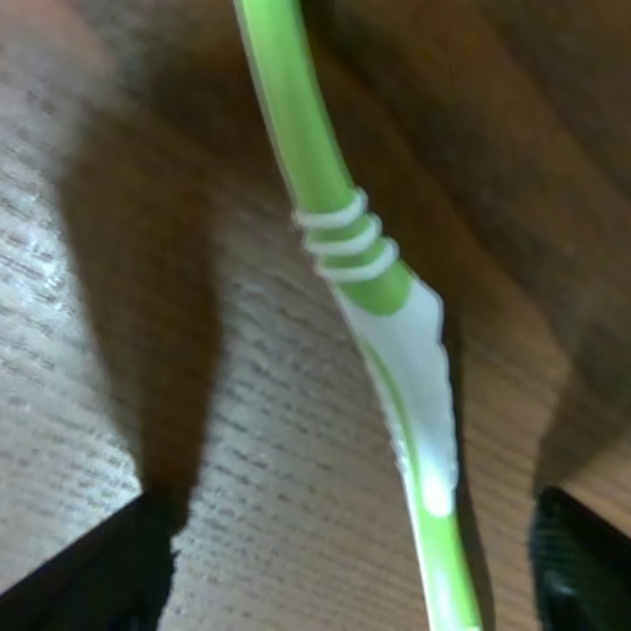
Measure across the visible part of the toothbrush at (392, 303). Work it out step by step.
Real span: about 1.2 cm
Endpoints: (346, 319), (431, 291)
Apparent span = sqrt((431 - 346)^2 + (319 - 291)^2) = 89 px
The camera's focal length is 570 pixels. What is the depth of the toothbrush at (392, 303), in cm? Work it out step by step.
Depth = focal length * real span / apparent span = 570 * 1.2 / 89 = 7.7 cm
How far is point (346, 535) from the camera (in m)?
0.102
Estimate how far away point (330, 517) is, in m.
0.100
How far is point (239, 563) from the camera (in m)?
0.103
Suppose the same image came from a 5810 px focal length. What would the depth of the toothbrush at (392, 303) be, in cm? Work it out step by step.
Depth = focal length * real span / apparent span = 5810 * 1.2 / 89 = 78.3 cm
